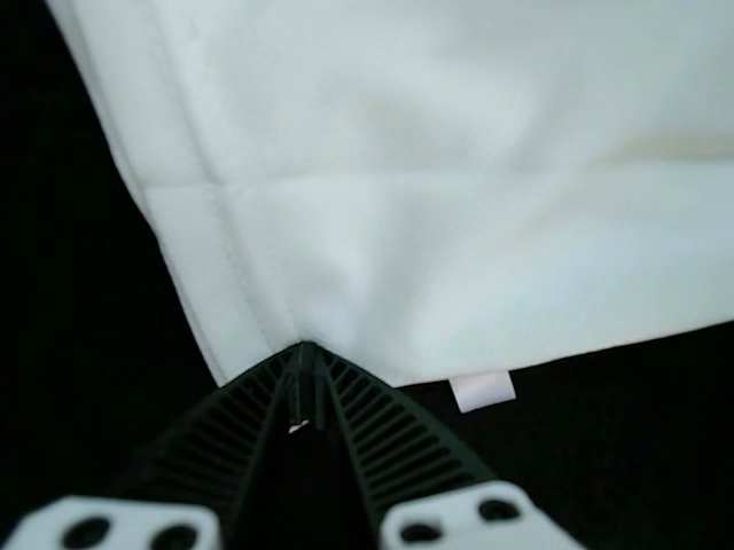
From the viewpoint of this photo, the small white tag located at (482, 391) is 158 millimetres away.
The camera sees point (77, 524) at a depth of 78 millimetres.
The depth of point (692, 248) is 151 millimetres.
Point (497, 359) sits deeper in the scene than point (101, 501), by 71 millimetres.
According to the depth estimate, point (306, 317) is 148 millimetres from the camera.
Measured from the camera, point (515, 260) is 150 millimetres away.
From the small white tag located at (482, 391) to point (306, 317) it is 58 millimetres.
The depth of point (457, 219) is 146 millimetres.
